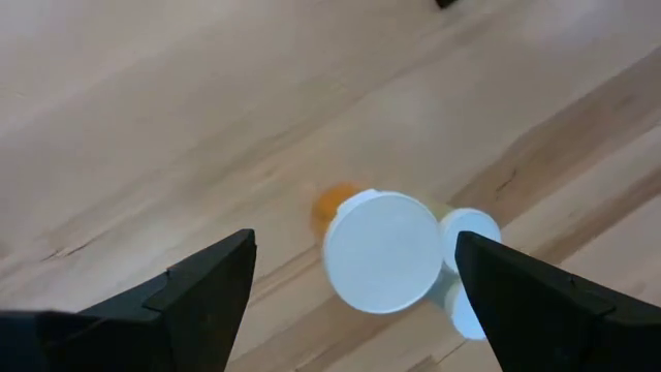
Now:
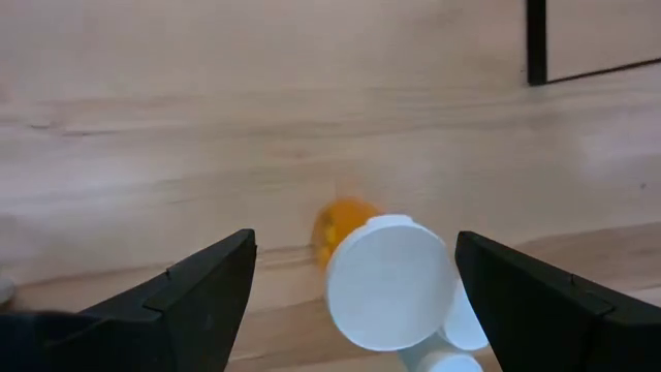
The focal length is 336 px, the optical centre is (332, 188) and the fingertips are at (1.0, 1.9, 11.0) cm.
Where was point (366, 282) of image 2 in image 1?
[361, 258]
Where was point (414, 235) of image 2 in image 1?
[387, 200]
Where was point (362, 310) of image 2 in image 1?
[364, 282]
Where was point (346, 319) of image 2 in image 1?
[352, 294]
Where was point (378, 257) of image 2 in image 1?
[364, 232]
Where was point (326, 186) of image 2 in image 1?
[306, 188]
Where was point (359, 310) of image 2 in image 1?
[362, 282]
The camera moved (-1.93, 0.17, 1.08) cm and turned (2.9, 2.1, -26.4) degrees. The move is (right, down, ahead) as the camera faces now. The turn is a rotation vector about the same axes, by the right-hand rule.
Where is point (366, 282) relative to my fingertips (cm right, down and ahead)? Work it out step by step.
Same point in image 1: (361, 258)
Lens distortion: small
Corrected for the turn = (361, 258) rotated by (-2.9, -2.1, 26.4) degrees = (311, 278)
Parallax in x = 311 - 366 = -55 px
Pixels from centre = 311 - 332 = -21 px
Depth = (focal length · move right - pixels from centre · move ahead) / parallax = (336 · (-1.93) - (-21) · 1.08) / (-55) = (-648.48 - (-22.68)) / (-55) = -625.8 / (-55) = 11.4 cm
Right of the camera = (x - centre x) · depth / focal length = (366 - 332) · 11.4 / 336 = 1.2 cm
Down from the camera = (y - centre y) · depth / focal length = (282 - 188) · 11.4 / 336 = 3.2 cm
From the fingertips = (right, down, depth) - fingertips = (1.2, 3.2, 11.4) - (1.0, 1.9, 11.0) = (0.2, 1.3, 0.4) cm
Between the fingers? maybe
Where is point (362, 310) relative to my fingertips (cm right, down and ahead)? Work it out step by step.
Same point in image 1: (364, 282)
Lens distortion: small
Corrected for the turn = (364, 282) rotated by (-2.9, -2.1, 26.4) degrees = (303, 302)
Parallax in x = 303 - 362 = -59 px
Pixels from centre = 303 - 332 = -29 px
Depth = (focal length · move right - pixels from centre · move ahead) / parallax = (336 · (-1.93) - (-29) · 1.08) / (-59) = (-648.48 - (-31.32)) / (-59) = -617.16 / (-59) = 10.5 cm
Right of the camera = (x - centre x) · depth / focal length = (362 - 332) · 10.5 / 336 = 0.9 cm
Down from the camera = (y - centre y) · depth / focal length = (310 - 188) · 10.5 / 336 = 3.8 cm
From the fingertips = (right, down, depth) - fingertips = (0.9, 3.8, 10.5) - (1.0, 1.9, 11.0) = (-0.1, 1.9, -0.5) cm
Between the fingers? maybe
